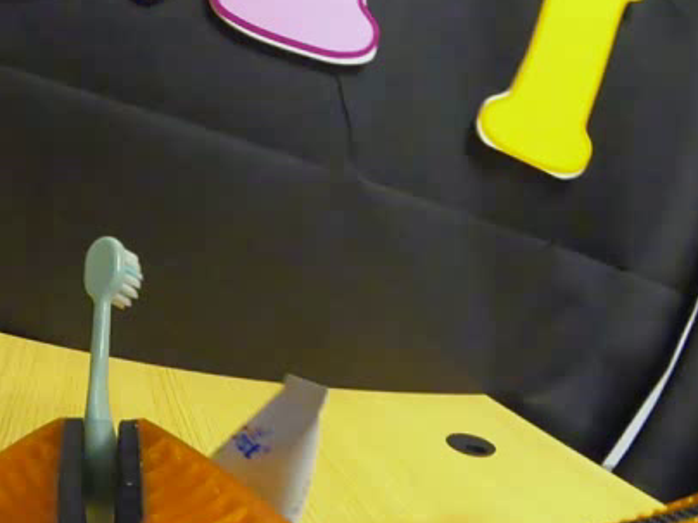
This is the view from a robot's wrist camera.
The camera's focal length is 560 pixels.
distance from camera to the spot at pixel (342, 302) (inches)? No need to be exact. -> Roughly 20 inches from the viewpoint.
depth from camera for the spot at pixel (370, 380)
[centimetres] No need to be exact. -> About 59 centimetres.
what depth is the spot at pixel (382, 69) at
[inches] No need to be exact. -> It's roughly 18 inches from the lens.
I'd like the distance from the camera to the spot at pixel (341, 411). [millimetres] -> Its depth is about 526 millimetres.
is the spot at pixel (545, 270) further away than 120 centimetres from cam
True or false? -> False
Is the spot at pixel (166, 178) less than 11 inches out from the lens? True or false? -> False
